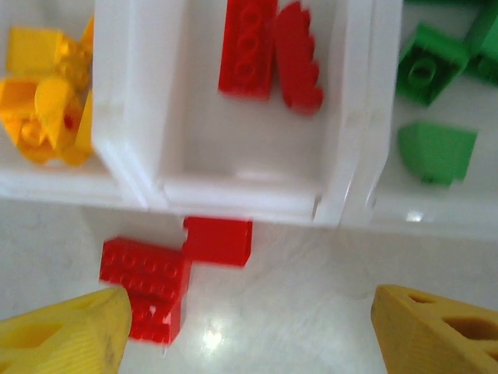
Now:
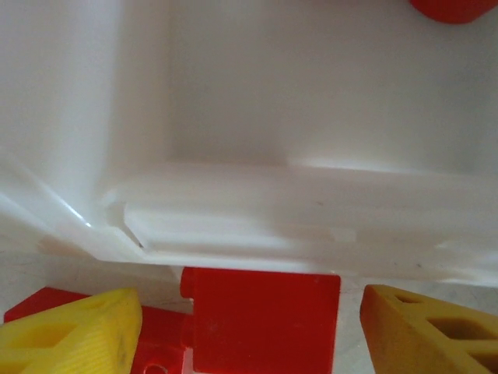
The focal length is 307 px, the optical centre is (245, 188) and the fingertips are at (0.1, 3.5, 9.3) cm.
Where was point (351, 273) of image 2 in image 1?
[258, 220]
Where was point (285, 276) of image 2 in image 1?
[229, 221]
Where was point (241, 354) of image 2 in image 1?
[207, 256]
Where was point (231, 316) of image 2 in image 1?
[203, 238]
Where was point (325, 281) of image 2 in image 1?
[243, 224]
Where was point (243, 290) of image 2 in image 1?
[208, 226]
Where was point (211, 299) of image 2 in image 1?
[195, 230]
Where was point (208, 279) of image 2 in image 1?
[193, 221]
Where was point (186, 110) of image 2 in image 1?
[191, 149]
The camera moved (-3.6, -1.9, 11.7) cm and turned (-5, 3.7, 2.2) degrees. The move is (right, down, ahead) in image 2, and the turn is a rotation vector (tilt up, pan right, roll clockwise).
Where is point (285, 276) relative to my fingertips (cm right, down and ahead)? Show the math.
Match in image 1: (229, 221)
Lens distortion: small
Corrected for the turn = (229, 221) rotated by (5, -3.7, -2.2) degrees = (210, 195)
Shift in y = 195 - 276 = -81 px
Pixels from centre = 195 - 188 = 7 px
Depth = (focal length * move down - pixels from centre * move ahead) / shift = (307 * (-1.9) - 7 * 11.7) / (-81) = (-583.3 - 81.9) / (-81) = -665.2 / (-81) = 8.2 cm
Right of the camera = (x - centre x) * depth / focal length = (285 - 245) * 8.2 / 307 = 1.1 cm
Down from the camera = (y - centre y) * depth / focal length = (276 - 188) * 8.2 / 307 = 2.4 cm
From the fingertips = (right, down, depth) - fingertips = (1.1, 2.4, 8.2) - (0.1, 3.5, 9.3) = (1.0, -1.1, -1.1) cm
Would closing now pinch that exact spot? maybe
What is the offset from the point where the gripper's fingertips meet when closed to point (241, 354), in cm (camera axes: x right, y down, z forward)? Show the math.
Match in image 1: (207, 256)
Lens distortion: small
Corrected for the turn = (207, 256) rotated by (5, -3.7, -2.2) degrees = (190, 231)
Shift in y = 231 - 354 = -123 px
Pixels from centre = 231 - 188 = 43 px
Depth = (focal length * move down - pixels from centre * move ahead) / shift = (307 * (-1.9) - 43 * 11.7) / (-123) = (-583.3 - 503.1) / (-123) = -1086.4 / (-123) = 8.8 cm
Right of the camera = (x - centre x) * depth / focal length = (241 - 245) * 8.8 / 307 = -0.1 cm
Down from the camera = (y - centre y) * depth / focal length = (354 - 188) * 8.8 / 307 = 4.8 cm
From the fingertips = (right, down, depth) - fingertips = (-0.1, 4.8, 8.8) - (0.1, 3.5, 9.3) = (-0.2, 1.3, -0.5) cm
Would closing now pinch that exact spot? maybe
